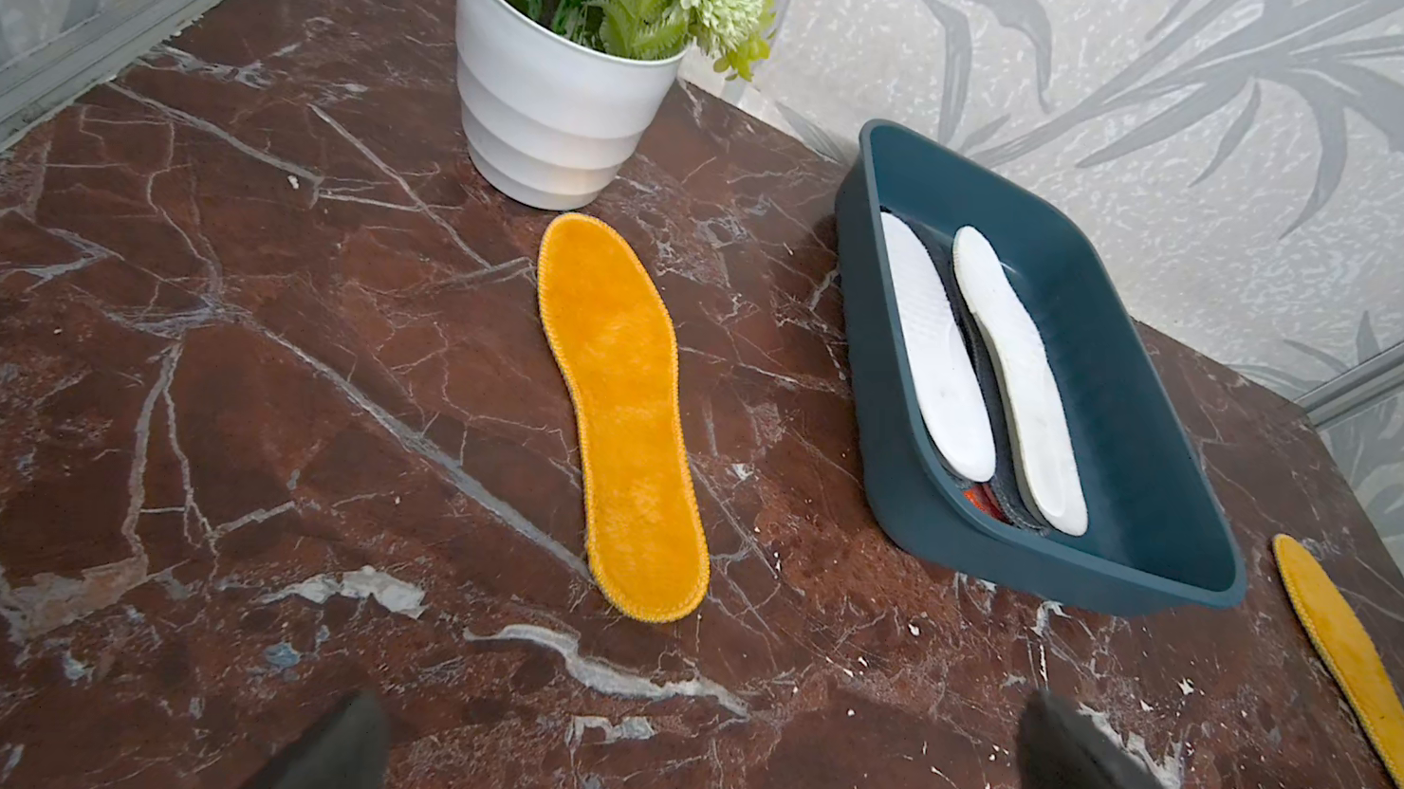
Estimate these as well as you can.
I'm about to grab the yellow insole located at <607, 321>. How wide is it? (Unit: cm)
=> 5.7 cm
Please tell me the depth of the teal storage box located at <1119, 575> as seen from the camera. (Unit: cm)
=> 33.0 cm
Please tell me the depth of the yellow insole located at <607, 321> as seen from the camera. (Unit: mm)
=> 366 mm
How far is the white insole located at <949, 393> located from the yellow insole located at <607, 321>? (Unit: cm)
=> 21.1 cm
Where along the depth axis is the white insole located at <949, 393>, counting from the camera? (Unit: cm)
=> 39.1 cm
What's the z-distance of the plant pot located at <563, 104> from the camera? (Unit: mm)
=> 332 mm
